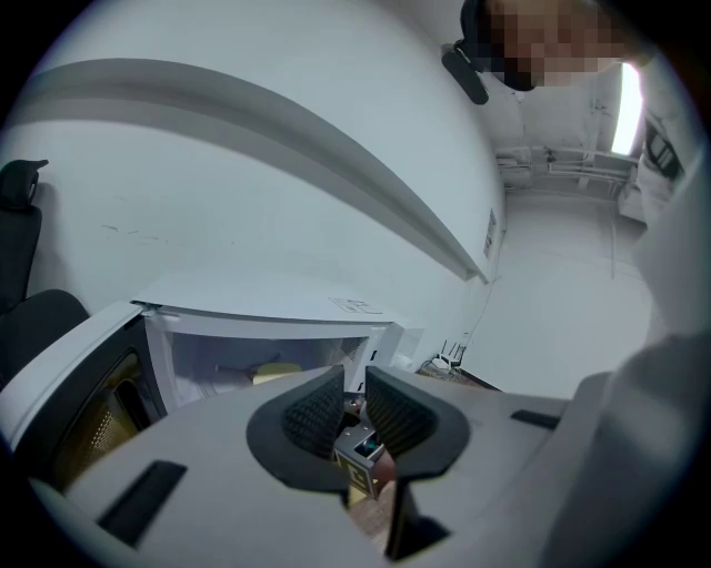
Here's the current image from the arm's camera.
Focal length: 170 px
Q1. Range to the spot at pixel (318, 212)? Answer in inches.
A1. 25.8 in, roughly.

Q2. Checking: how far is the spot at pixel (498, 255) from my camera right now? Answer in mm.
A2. Its depth is about 2126 mm.

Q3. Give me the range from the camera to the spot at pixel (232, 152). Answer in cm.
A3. 40.7 cm, roughly.

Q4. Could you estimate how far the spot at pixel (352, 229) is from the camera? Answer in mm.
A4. Approximately 772 mm.

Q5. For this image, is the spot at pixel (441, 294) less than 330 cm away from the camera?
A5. yep

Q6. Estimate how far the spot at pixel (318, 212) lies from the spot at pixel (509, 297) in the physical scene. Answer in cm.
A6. It comes to 276.7 cm.

